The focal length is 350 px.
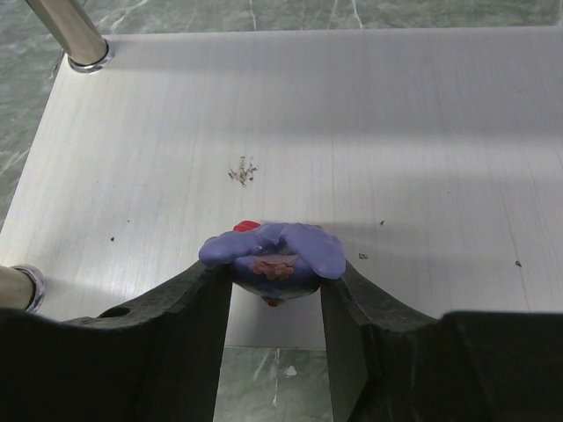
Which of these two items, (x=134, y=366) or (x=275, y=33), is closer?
(x=134, y=366)

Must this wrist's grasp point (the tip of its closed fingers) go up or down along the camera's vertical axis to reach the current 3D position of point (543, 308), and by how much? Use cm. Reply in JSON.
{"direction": "down", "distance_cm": 2.7}

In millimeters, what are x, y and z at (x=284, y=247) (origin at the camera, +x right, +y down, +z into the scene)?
(-1, 13, 122)

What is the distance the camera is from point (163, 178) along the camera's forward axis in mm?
193

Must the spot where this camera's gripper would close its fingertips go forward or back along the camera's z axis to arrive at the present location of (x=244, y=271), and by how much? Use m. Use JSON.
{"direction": "back", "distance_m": 0.031}

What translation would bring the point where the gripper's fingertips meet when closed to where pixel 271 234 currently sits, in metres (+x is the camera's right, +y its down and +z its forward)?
(-0.001, -0.010, -0.026)

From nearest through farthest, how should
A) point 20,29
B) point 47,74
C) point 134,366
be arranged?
point 134,366
point 47,74
point 20,29

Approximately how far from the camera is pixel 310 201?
0.184 metres

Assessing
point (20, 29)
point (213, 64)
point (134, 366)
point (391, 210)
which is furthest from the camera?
point (20, 29)

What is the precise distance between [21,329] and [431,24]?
371 mm

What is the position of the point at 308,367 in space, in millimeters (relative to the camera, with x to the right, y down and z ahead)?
(12, 97, 209)

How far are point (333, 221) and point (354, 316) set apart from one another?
0.107 meters

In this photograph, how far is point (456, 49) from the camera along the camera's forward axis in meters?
0.217

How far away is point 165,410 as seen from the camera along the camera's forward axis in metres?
0.063

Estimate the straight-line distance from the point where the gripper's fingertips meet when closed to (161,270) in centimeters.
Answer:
6.4

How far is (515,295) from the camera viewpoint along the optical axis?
160 mm

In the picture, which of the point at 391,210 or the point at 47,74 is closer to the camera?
the point at 391,210

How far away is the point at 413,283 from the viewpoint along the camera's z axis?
6.50 inches

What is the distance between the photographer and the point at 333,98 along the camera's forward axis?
20.8 centimetres

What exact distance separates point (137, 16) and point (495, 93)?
0.326m

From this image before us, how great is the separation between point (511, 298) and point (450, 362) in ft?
0.524

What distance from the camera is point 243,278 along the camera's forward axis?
11.9 centimetres

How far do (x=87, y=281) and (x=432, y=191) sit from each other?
7.22 inches

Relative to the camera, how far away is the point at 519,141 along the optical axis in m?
0.191

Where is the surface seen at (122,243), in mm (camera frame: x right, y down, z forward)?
(-86, 18, 179)

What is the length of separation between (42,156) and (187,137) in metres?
0.087

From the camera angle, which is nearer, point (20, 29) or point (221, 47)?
point (221, 47)
